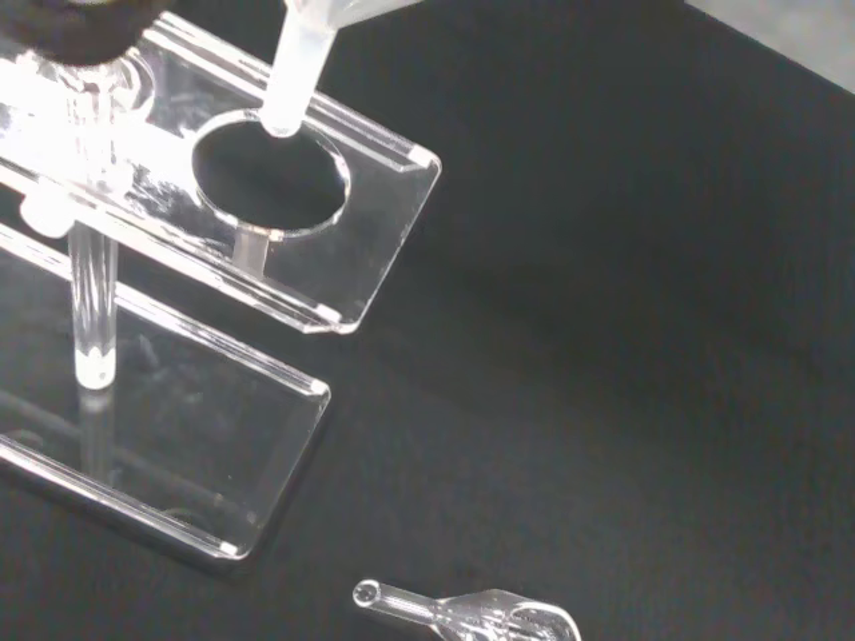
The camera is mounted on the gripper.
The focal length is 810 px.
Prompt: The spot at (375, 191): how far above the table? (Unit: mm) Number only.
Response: 184

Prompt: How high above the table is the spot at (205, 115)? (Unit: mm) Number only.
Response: 181

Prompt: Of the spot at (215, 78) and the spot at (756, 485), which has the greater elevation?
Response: spot at (215, 78)

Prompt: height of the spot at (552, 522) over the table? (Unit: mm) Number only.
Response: 0

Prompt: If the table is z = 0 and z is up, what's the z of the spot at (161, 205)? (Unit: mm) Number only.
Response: 181

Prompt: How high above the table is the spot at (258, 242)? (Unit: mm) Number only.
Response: 184

